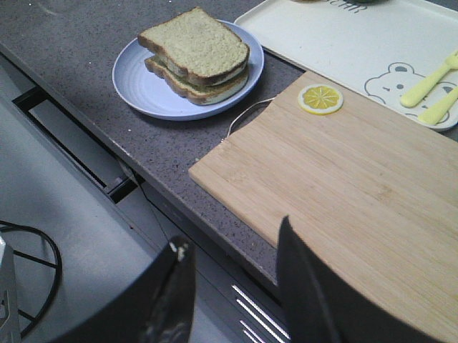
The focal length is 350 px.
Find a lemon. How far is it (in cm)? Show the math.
Position in the image: (320, 99)
Edge pixels: (298, 99), (343, 99)
Size in pixels = 343 − 298 = 45 px
Physical size ≈ 5.8 cm
Depth = focal length × physical size / size in pixels = 350 × 5.8 / 45 = 45.1 cm
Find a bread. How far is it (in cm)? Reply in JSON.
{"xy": [195, 44], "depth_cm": 49.8}
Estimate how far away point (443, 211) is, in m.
0.358
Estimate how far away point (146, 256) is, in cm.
123.7
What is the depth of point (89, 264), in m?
1.239
